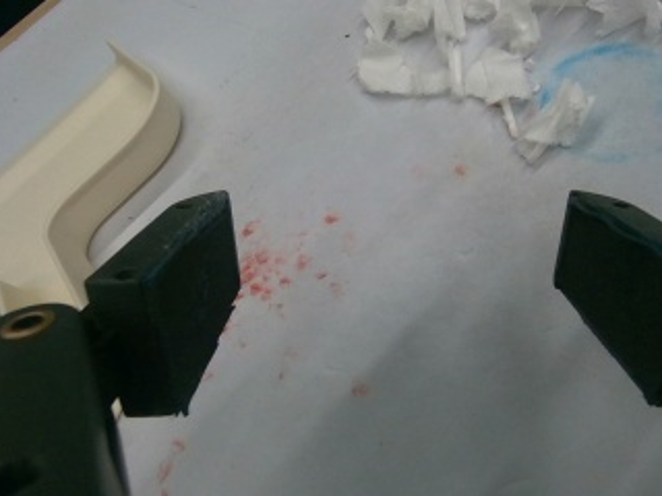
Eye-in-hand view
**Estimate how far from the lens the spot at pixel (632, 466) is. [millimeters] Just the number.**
89

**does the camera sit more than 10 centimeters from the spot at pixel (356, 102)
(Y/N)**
Y

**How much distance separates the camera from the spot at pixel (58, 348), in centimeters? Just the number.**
6.8

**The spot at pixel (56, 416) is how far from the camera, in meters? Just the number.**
0.056

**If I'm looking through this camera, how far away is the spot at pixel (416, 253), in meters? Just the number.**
0.134

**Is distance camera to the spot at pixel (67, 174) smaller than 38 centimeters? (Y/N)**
Y

